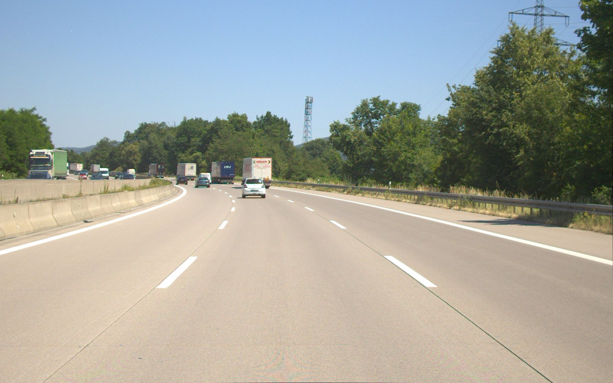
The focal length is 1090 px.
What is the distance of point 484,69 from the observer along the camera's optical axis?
65.0m

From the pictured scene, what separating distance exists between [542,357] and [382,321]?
8.66 ft

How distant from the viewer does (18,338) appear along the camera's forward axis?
1048 cm

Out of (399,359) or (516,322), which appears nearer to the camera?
(399,359)

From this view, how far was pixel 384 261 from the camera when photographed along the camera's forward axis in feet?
65.2

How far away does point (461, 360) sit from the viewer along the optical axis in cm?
923

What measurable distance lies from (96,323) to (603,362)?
5236 millimetres

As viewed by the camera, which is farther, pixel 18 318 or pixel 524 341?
pixel 18 318

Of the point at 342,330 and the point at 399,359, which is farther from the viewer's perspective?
the point at 342,330

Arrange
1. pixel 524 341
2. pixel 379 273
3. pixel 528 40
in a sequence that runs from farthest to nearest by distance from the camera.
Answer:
pixel 528 40
pixel 379 273
pixel 524 341

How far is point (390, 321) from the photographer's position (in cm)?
1167

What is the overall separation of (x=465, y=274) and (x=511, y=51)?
47.9 metres

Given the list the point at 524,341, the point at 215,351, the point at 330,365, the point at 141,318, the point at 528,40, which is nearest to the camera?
the point at 330,365

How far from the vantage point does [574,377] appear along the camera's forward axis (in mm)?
8390

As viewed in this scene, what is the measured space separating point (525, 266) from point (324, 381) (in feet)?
36.8

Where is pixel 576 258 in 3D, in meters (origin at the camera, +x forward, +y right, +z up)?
(20.47, 5.09, -1.32)

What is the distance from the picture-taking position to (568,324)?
37.9ft

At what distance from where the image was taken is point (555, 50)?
209 feet

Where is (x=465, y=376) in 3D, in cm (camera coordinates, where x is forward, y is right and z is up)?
(849, 125, -145)

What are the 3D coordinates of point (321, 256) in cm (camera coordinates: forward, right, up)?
(2083, 34, -131)

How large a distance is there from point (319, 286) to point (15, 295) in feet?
13.6

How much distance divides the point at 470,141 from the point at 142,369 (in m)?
70.1

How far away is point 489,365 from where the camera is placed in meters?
9.01
